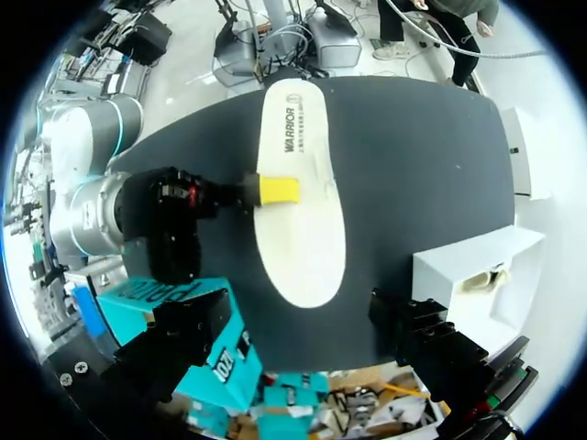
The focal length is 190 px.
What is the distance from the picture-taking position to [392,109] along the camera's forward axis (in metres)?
0.293

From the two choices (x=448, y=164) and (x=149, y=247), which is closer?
(x=149, y=247)

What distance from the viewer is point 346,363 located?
1.285 ft

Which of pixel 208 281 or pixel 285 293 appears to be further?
pixel 208 281

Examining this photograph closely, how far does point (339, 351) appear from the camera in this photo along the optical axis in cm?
38.6

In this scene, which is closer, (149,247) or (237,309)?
(149,247)

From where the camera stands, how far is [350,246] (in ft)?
1.129

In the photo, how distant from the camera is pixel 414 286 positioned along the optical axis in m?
0.336

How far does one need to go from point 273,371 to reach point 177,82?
1.921 meters

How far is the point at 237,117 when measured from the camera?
32.4 centimetres

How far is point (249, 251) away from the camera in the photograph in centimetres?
36.4

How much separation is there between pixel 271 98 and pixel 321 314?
0.386 m

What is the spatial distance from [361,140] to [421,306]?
1.026 ft

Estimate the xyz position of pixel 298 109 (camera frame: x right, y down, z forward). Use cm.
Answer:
(0.0, -11.8, 17.3)

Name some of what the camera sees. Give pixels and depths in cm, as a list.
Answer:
- insole [299,205]: 17.7 cm

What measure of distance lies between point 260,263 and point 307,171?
241 mm

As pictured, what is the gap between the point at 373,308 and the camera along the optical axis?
0.317ft

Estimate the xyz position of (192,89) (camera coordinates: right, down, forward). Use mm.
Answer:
(-801, -1019, 1020)
